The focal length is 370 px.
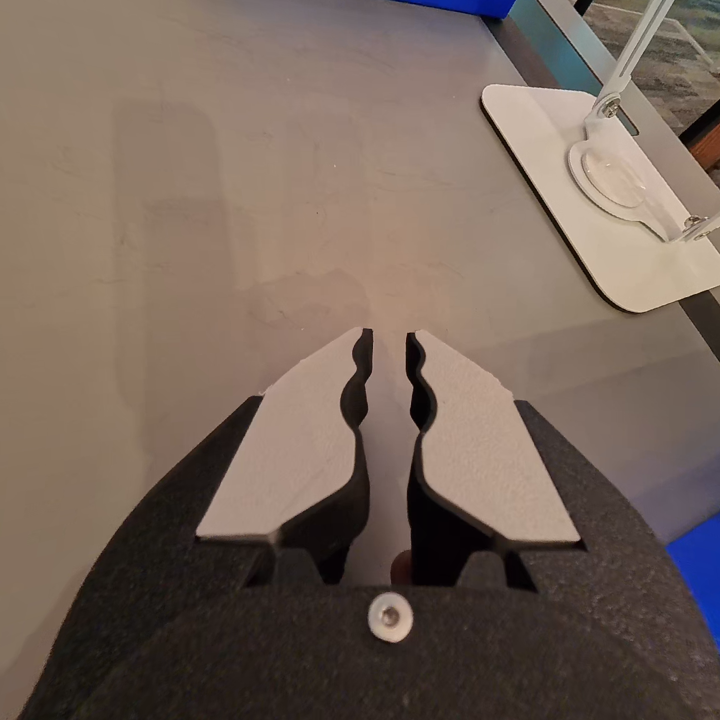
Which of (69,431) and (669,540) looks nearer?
(69,431)

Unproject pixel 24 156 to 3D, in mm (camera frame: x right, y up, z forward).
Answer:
(-151, 92, 180)

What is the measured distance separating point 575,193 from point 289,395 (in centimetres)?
29.6

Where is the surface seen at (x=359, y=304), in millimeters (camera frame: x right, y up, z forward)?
(1, 29, 193)

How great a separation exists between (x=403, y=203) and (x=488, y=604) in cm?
22.5

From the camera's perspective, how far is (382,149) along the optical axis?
0.24 meters

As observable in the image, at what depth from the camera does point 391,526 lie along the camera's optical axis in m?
0.15

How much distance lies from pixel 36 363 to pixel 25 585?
7.6 cm

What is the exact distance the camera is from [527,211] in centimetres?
25.9

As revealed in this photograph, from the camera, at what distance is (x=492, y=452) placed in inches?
3.01

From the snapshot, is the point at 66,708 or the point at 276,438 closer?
the point at 66,708

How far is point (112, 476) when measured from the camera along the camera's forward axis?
0.453ft

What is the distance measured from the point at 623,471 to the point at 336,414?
0.622ft

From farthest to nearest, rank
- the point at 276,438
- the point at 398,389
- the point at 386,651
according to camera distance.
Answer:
the point at 398,389 > the point at 276,438 > the point at 386,651

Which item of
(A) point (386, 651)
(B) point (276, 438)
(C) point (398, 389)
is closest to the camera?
(A) point (386, 651)

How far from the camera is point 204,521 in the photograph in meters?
0.07

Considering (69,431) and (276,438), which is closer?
(276,438)

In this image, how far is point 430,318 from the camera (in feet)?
0.66

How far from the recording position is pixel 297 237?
0.655 feet

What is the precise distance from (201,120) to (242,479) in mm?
222

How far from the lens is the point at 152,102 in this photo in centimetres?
21.1

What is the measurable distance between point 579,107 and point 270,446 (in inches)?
16.73

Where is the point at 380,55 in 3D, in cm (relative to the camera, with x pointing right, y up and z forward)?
(1.7, 23.5, 28.7)
